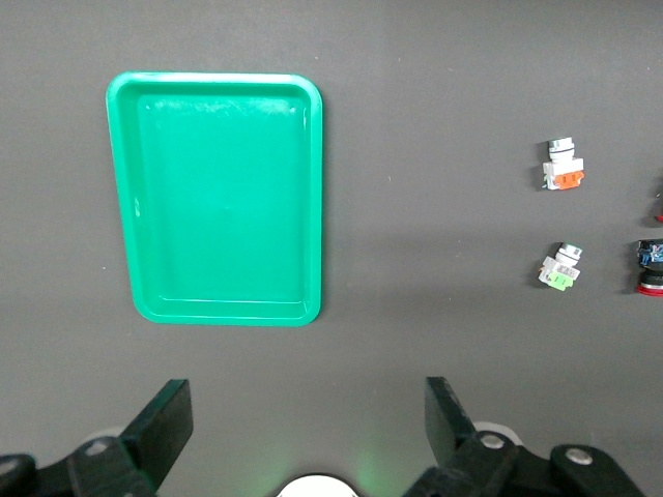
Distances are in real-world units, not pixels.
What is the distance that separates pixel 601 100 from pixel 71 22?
0.662 m

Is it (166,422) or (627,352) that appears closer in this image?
(166,422)

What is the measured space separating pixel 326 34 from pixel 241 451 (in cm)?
64.4

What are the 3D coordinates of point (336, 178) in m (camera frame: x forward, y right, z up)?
(0.535, 0.002, 0.099)

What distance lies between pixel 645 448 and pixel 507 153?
0.551 metres

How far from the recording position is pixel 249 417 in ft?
2.128

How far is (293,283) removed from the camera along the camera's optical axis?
57.8 centimetres

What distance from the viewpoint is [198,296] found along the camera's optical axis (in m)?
0.586

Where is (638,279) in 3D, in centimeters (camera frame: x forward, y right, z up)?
(57.2, 43.7, -3.8)

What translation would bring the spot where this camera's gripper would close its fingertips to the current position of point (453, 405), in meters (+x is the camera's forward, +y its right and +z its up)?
(-0.038, 0.048, 0.014)

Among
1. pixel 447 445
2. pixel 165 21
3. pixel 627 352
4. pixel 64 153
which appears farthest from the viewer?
pixel 627 352

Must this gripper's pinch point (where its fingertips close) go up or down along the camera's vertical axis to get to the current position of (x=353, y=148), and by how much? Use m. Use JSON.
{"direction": "up", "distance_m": 0.198}

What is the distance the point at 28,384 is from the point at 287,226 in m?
0.497

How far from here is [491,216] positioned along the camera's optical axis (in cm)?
54.9

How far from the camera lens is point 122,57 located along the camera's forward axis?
49.3 cm

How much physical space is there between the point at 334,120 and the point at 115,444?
46.5 centimetres

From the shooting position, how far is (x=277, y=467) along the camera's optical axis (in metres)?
0.678

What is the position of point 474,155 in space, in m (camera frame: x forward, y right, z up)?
(0.525, 0.184, 0.127)

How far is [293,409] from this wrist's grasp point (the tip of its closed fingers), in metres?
0.518

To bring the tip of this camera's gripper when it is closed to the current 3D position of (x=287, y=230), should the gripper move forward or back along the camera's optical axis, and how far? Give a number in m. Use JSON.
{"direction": "forward", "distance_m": 0.391}

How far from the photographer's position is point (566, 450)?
0.100 metres

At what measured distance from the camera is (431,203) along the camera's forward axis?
0.543 m

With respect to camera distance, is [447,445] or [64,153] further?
[64,153]

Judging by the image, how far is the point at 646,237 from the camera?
21.86 inches

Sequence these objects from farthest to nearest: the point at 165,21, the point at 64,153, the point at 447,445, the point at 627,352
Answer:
1. the point at 627,352
2. the point at 64,153
3. the point at 165,21
4. the point at 447,445

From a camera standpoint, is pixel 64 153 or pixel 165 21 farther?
pixel 64 153

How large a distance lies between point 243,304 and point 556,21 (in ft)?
1.784
